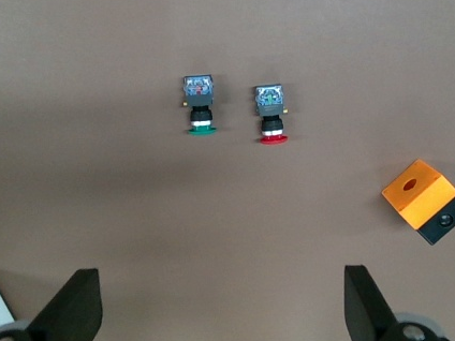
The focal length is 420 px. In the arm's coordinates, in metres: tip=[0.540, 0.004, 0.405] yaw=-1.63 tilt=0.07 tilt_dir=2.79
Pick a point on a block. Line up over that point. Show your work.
Block: pixel (427, 202)
Spot straight below the gripper: (245, 112)
Offset right in the image ≈ 0.223 m
Offset up in the image ≈ -0.101 m
Image right, in the arm's axes = (cos(yaw), sin(yaw)) = (cos(-1.63), sin(-1.63)) = (-0.059, -0.998)
Image up, in the arm's axes = (-sin(yaw), cos(yaw)) = (0.998, -0.059)
Move = offset right × image right + offset up × image up = 0.223 × (-0.059, -0.998) + (-0.101) × (0.998, -0.059) = (-0.114, -0.217) m
Target = tip + move = (0.540, 0.004) + (-0.114, -0.217) = (0.426, -0.213) m
Distance to move = √((-0.114)² + (-0.217)²) = 0.245 m
Lined up before moving (within 0.02 m)? 0.245 ≥ 0.02, so no
